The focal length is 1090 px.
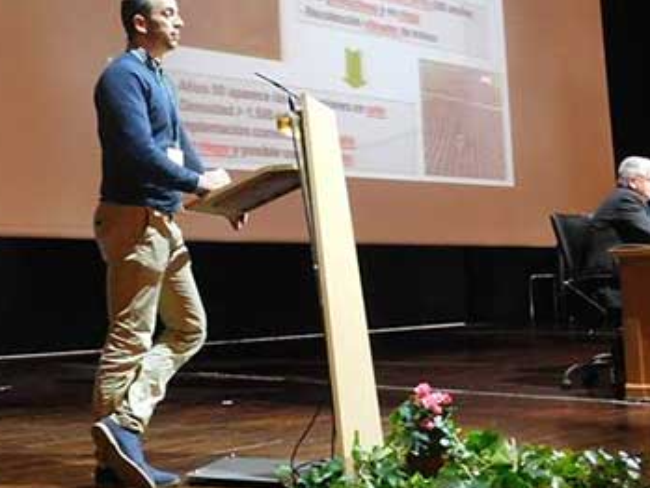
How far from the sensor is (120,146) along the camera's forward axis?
2958mm

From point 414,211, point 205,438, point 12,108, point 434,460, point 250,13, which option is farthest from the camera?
point 414,211

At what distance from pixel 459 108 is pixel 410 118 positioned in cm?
63

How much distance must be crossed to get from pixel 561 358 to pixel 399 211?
54.7 inches

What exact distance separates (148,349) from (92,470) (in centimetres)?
58

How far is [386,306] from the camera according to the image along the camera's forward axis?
984cm

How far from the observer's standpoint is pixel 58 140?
526 cm

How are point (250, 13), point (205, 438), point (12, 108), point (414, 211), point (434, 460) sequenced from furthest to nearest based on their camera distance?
point (414, 211) > point (250, 13) > point (12, 108) > point (205, 438) > point (434, 460)

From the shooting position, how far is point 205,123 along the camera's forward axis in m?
5.77

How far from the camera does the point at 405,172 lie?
7.11 metres

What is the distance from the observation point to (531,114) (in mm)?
8521

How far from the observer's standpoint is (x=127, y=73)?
299 centimetres

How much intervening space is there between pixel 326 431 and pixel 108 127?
1.72m

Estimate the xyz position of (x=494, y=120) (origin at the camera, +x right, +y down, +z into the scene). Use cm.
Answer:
(121, -90, 803)

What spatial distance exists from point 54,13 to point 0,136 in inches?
27.7

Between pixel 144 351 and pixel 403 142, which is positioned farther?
pixel 403 142

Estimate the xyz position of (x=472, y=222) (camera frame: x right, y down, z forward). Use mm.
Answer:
(1010, -157, 7759)

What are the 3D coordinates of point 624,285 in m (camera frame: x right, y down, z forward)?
(1.33, 0.18, 5.10)

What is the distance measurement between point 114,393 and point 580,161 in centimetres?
679

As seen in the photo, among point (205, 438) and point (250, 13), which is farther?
point (250, 13)

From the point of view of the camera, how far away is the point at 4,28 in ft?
16.4

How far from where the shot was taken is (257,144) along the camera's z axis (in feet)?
19.8
